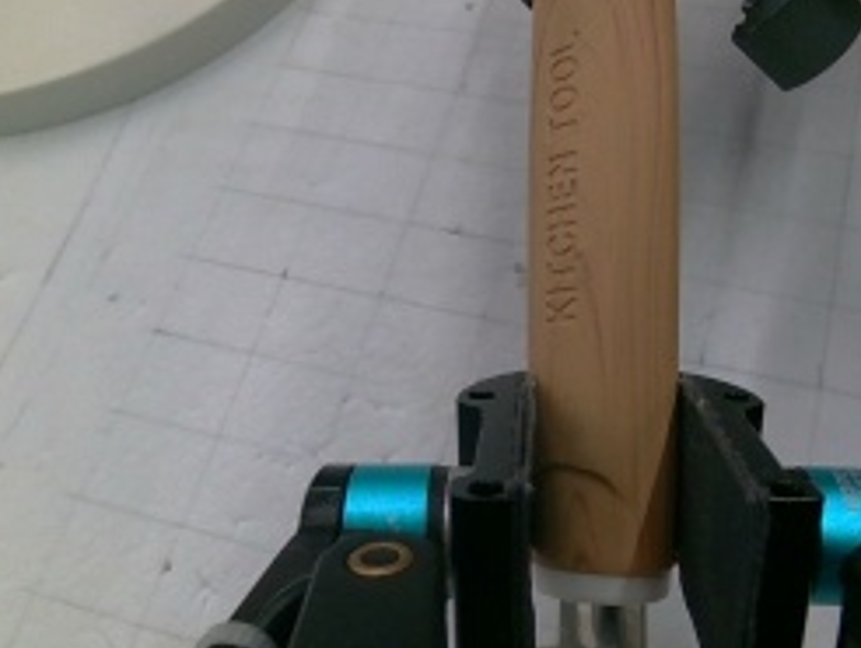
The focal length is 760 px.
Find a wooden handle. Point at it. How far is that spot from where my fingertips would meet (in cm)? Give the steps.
Where the fingertips would meet: at (593, 452), depth ≈ 11.4 cm
Wooden handle: at (603, 145), depth ≈ 9.2 cm
Forward = object depth − fingertip depth = 9.2 − 11.4 = -2.2 cm
Right of the fingertips ≈ -0.1 cm
Down from the fingertips ≈ -3.9 cm
Straight-line distance = √(forward² + right² + down²) = √((-2.2)² + (-0.1)² + (-3.9)²) = 4.5 cm
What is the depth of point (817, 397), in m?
0.15
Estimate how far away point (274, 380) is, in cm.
16.3
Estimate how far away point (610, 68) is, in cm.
9.6
